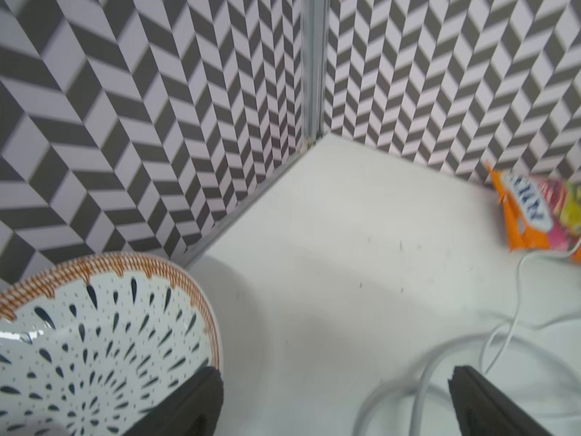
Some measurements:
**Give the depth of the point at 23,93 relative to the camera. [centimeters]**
18.0cm

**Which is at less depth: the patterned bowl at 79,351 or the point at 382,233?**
The patterned bowl at 79,351

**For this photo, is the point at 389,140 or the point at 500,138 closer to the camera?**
The point at 500,138

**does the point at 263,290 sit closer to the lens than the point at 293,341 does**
No

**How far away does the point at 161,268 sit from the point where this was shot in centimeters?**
22.4cm

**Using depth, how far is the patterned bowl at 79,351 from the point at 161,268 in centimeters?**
8.0cm

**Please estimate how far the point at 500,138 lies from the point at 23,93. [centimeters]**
51.6cm

